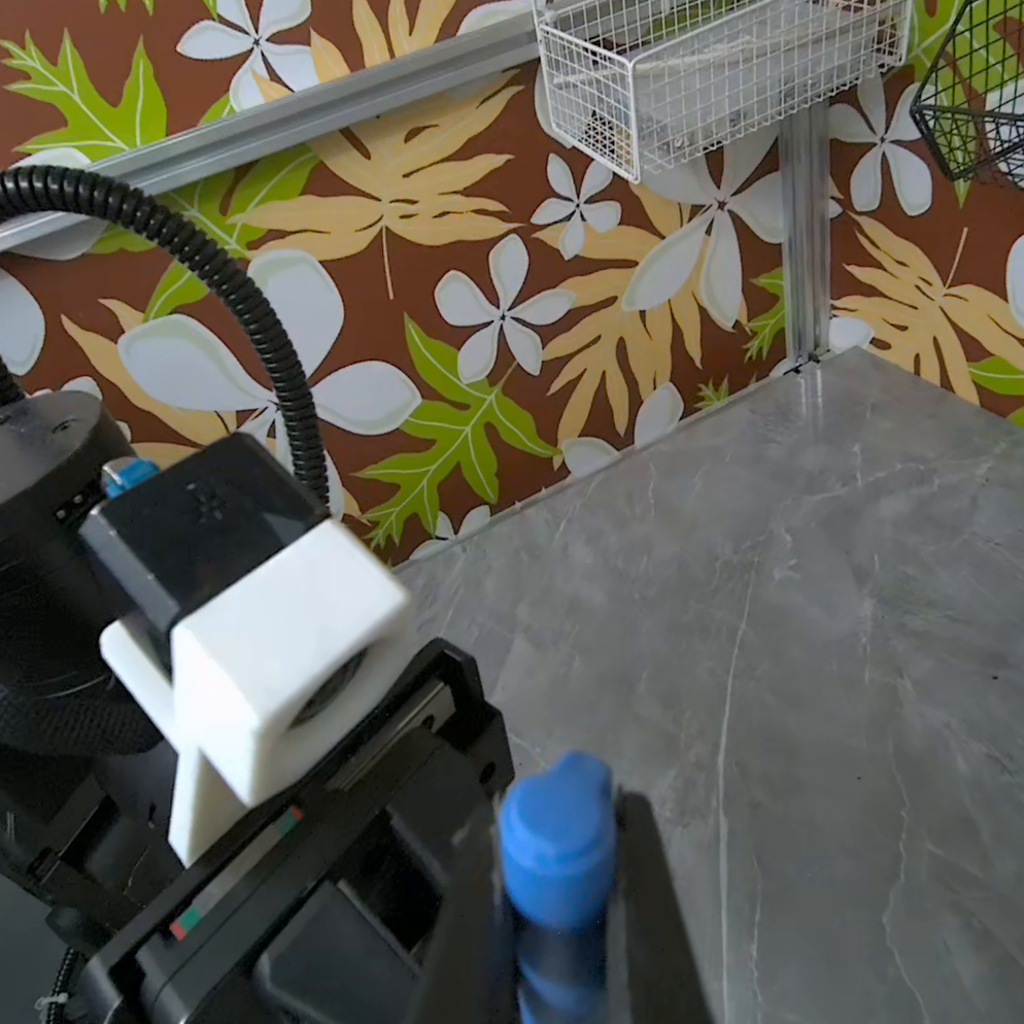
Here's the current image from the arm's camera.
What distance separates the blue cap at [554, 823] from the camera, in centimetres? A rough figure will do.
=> The camera is 8 cm from the blue cap at [554, 823].
